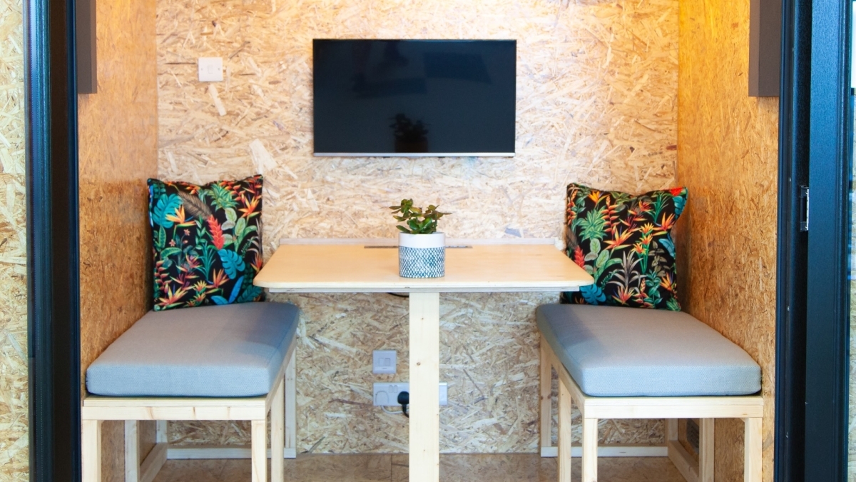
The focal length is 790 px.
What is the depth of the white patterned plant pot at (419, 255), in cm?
211.7
